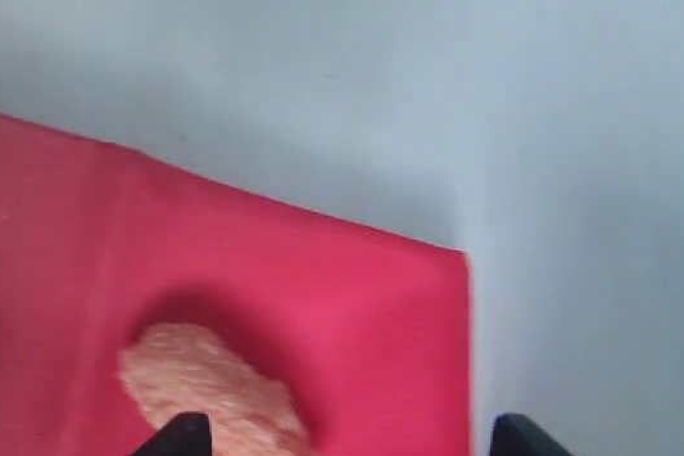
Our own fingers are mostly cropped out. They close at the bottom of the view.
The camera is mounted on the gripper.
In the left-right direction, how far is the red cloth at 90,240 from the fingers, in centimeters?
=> About 8.2 cm left, I think.
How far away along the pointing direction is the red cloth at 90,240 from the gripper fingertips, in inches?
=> Roughly 3.8 in.
